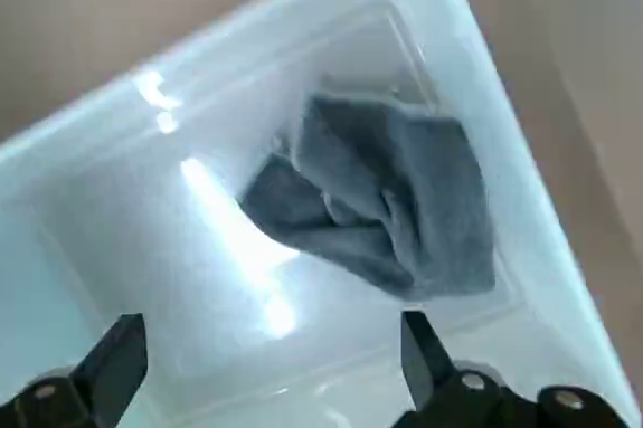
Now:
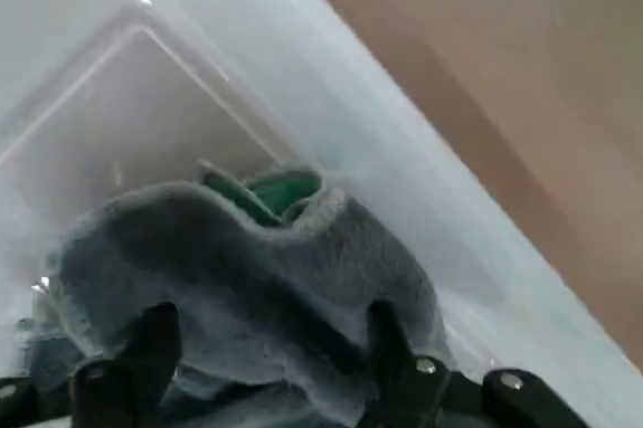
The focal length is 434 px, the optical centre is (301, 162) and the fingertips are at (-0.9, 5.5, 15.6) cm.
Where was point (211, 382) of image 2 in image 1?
[347, 212]
